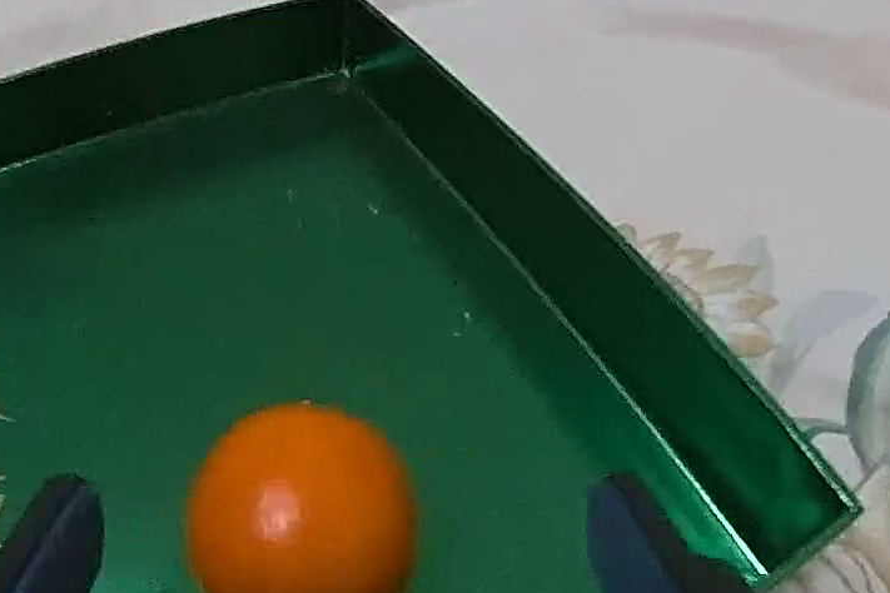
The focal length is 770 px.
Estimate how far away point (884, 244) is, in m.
0.185
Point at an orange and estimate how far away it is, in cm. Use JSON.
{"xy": [302, 524], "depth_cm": 11.4}
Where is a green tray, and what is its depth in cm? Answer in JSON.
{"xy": [617, 299], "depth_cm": 16.5}
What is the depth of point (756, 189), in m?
0.206
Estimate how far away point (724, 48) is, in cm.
25.9
